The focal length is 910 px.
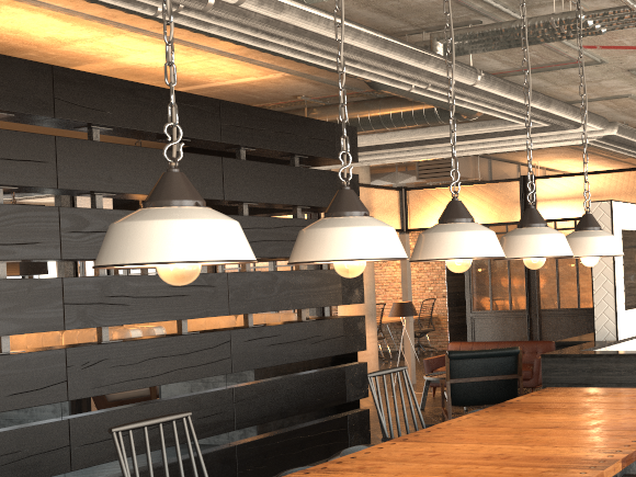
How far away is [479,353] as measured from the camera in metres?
8.42

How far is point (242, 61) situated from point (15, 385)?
9.32ft

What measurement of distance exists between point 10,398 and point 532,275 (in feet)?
25.1

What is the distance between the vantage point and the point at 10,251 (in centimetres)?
537

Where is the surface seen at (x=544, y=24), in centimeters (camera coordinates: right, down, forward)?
(124, -121, 504)

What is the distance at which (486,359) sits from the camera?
8506mm

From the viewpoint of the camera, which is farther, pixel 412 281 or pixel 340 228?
pixel 412 281

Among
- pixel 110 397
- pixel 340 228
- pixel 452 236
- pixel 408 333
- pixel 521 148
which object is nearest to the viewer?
pixel 340 228

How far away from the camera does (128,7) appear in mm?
4390

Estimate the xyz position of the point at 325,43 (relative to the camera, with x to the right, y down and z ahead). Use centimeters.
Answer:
(5, -100, 492)

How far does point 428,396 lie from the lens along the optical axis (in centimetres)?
1136

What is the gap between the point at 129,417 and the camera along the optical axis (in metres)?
5.86

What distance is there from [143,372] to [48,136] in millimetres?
1447

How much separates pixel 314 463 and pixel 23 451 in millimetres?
2407

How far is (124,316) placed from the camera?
588 cm

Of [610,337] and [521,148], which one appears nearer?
[610,337]

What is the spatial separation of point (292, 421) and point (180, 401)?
44.3 inches

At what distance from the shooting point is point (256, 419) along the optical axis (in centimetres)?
665

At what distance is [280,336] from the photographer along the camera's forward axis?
22.6ft

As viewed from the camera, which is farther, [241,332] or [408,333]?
[408,333]

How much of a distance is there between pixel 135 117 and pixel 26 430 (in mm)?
1896

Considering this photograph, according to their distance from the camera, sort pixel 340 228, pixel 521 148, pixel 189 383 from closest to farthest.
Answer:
pixel 340 228
pixel 189 383
pixel 521 148

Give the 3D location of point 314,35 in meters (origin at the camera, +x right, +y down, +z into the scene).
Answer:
(0.00, -1.02, 4.83)
